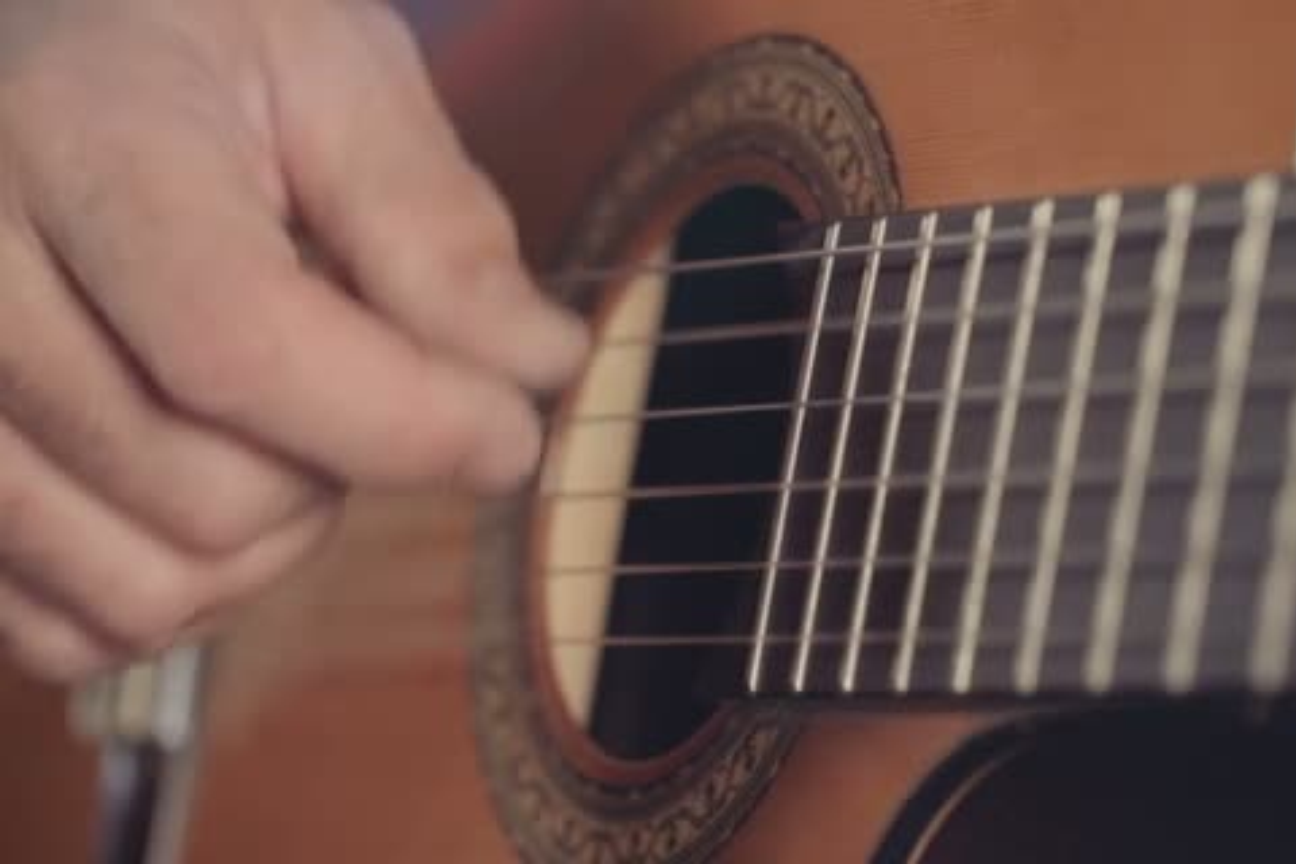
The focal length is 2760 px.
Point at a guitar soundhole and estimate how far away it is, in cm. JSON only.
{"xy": [673, 487], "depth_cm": 38.4}
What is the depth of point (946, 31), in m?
0.361
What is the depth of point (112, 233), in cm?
32.4
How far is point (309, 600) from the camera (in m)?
0.448
